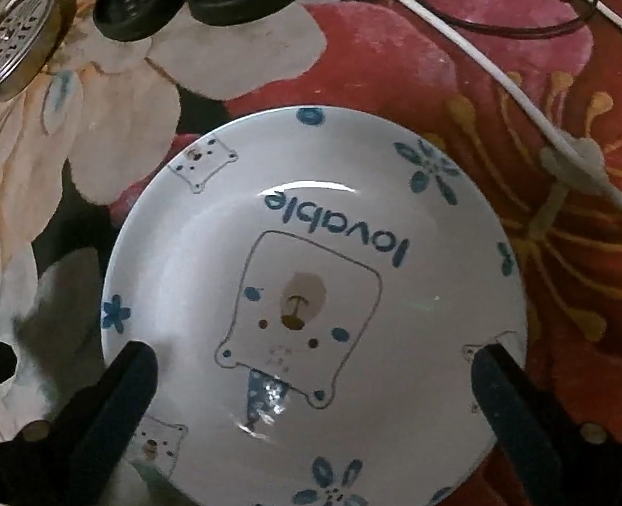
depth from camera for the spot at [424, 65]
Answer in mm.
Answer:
221 millimeters
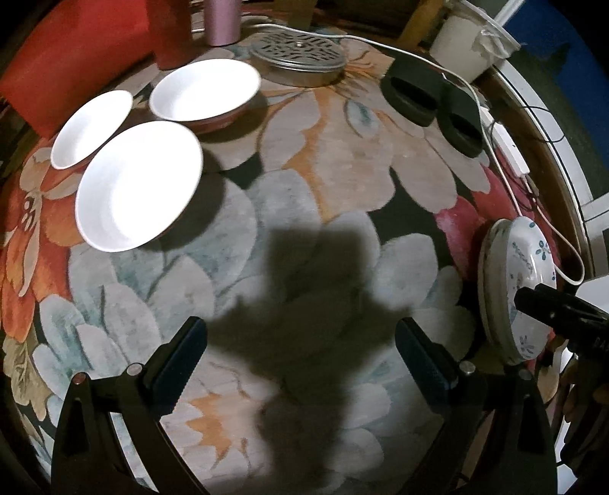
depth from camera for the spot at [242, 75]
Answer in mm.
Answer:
187 millimeters
